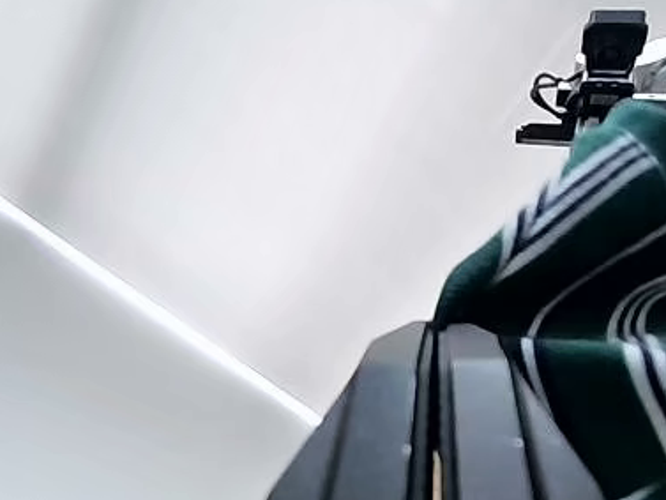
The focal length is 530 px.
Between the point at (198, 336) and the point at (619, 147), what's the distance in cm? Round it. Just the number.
116
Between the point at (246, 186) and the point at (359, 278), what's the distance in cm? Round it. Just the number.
28
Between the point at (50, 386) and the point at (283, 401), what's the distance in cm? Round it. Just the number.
42
